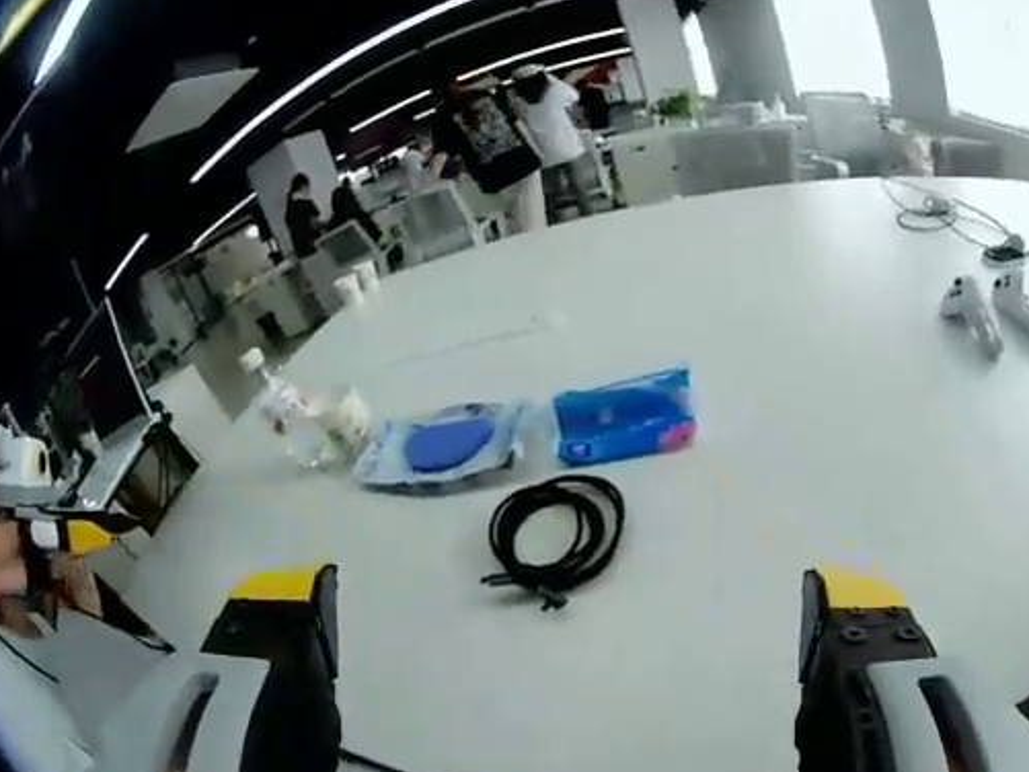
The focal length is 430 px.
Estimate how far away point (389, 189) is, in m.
3.306
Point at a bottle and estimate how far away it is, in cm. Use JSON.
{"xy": [294, 415], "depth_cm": 47.9}
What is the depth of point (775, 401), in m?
0.378
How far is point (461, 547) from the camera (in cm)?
34.6
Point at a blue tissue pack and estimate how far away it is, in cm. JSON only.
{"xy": [641, 415], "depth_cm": 39.9}
